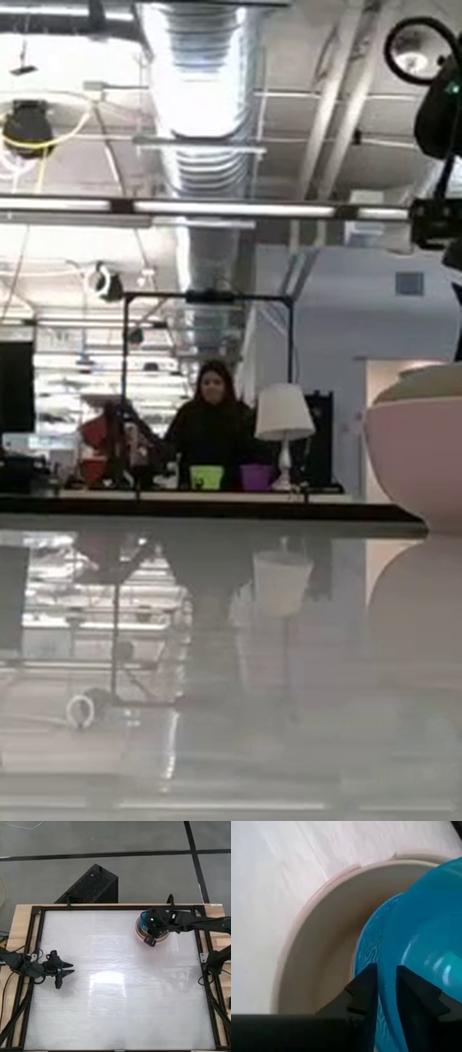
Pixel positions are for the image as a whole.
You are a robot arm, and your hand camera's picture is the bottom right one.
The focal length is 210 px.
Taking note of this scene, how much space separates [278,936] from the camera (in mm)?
218

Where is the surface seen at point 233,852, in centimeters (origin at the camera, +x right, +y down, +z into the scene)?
(-12.2, -9.2, 23.9)

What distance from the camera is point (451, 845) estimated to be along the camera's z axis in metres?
0.243

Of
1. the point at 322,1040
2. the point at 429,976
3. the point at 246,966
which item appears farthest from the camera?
the point at 246,966

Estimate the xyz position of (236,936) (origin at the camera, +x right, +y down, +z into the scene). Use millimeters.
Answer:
(-109, 0, 217)

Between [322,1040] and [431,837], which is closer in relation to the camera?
[322,1040]

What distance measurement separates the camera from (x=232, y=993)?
0.205 metres

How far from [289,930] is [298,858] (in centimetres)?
8.4

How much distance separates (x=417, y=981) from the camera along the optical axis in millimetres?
79

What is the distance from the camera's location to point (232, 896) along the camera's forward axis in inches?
8.95

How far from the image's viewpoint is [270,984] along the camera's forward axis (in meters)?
0.207

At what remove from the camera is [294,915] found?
0.224m

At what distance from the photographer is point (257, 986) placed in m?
0.206

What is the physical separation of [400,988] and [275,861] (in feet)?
0.687

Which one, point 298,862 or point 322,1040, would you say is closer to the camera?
point 322,1040

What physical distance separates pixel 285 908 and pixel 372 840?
0.130 metres

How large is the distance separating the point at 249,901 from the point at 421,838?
211 mm
